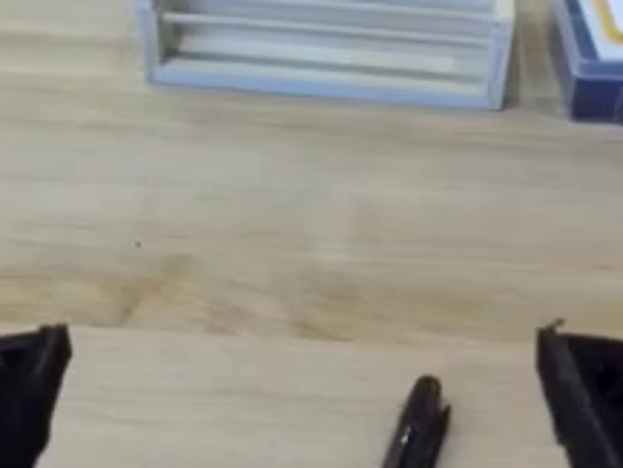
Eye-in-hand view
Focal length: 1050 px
Are the camera and point column 84, row 81 separated by more than 40 inches? Answer in JSON.
=> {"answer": false}
Are the camera and point column 472, row 76 separated by more than 35 inches? Answer in JSON.
=> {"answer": false}
Are the camera and point column 509, row 12 separated by more than 10 inches? Answer in JSON.
=> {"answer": true}
